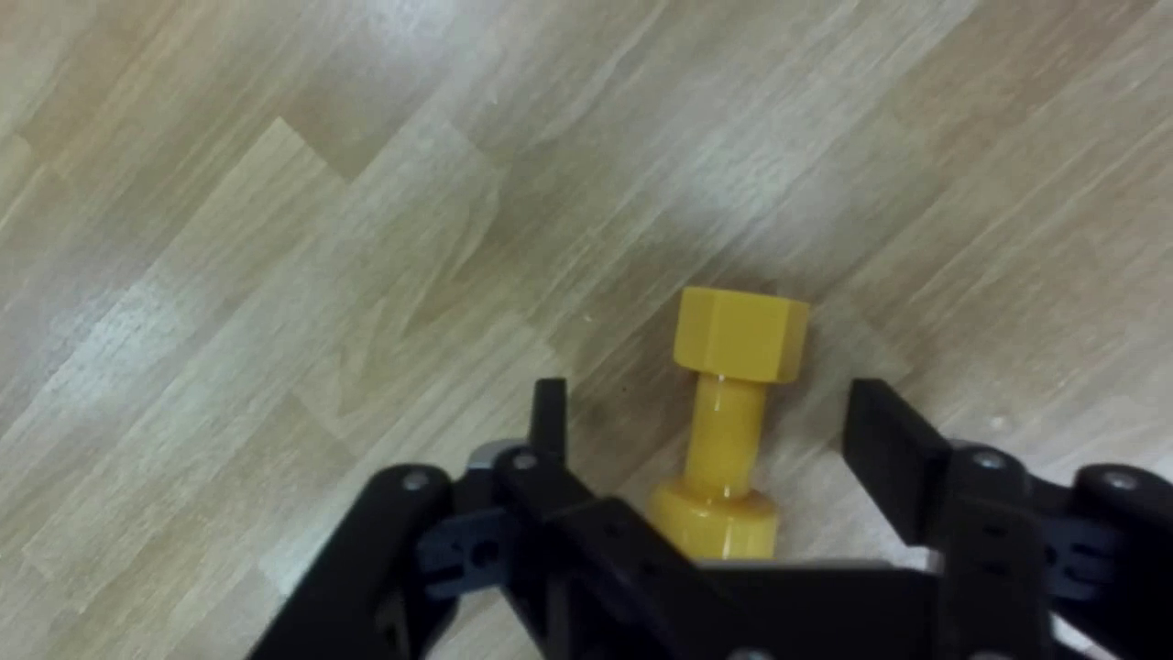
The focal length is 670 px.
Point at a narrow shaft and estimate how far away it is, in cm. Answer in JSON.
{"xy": [730, 400], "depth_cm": 15.1}
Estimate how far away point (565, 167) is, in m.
0.173
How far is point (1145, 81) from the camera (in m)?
0.156
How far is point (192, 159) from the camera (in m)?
0.185
